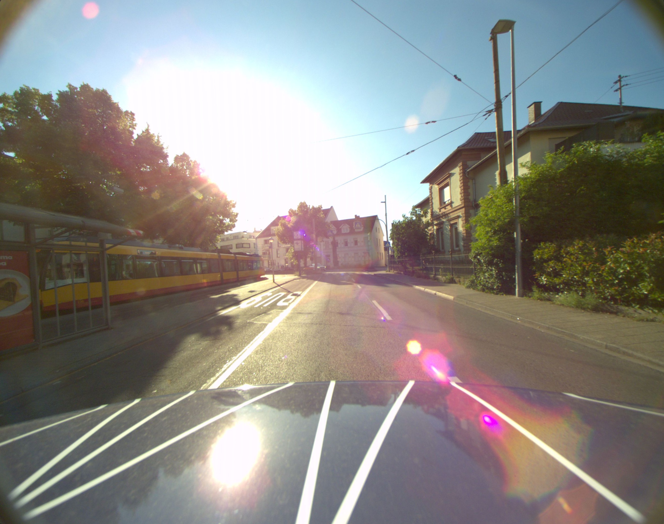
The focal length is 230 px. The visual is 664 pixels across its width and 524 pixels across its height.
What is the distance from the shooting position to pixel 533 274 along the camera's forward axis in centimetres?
694

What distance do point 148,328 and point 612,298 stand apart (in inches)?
444

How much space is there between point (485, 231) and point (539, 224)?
1.49 m

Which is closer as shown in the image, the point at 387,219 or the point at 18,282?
the point at 18,282

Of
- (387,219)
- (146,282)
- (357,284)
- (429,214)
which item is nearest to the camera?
(146,282)

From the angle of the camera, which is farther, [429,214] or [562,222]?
[429,214]

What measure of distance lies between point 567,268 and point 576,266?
19cm

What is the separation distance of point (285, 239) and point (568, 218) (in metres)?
37.9

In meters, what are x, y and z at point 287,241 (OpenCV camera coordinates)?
(-8.31, -4.23, 41.89)

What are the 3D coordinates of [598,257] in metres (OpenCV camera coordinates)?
(6.19, -0.18, 5.45)

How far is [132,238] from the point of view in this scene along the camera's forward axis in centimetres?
559

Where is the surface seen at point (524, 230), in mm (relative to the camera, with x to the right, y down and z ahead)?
(6199, -1094, 7551)

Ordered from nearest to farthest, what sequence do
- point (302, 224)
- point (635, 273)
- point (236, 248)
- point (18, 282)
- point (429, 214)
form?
point (18, 282)
point (635, 273)
point (429, 214)
point (302, 224)
point (236, 248)

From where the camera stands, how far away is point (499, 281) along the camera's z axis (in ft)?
26.9

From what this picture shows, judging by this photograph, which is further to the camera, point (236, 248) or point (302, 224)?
point (236, 248)

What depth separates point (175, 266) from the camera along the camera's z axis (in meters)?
18.0

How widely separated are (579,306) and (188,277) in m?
19.2

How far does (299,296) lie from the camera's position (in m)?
11.6

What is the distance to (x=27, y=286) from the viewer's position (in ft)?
14.3

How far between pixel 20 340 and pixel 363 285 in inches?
539

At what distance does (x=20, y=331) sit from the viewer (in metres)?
4.23

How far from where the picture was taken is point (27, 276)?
435cm

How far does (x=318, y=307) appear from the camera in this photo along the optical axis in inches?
338
